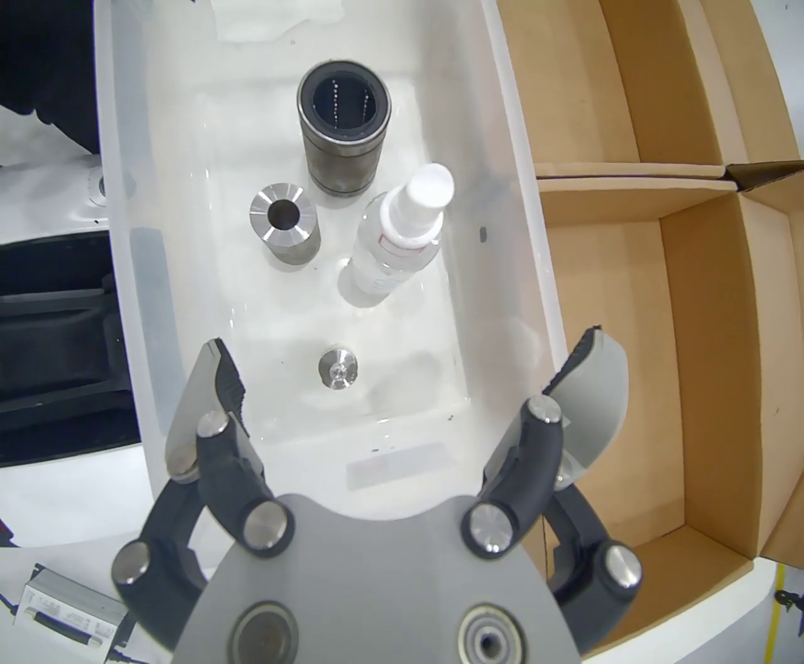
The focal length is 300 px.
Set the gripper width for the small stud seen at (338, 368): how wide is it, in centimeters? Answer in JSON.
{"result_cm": 2.8}

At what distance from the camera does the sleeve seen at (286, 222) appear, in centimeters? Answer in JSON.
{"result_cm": 18.4}

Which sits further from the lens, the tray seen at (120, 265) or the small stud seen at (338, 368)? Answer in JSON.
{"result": "small stud"}

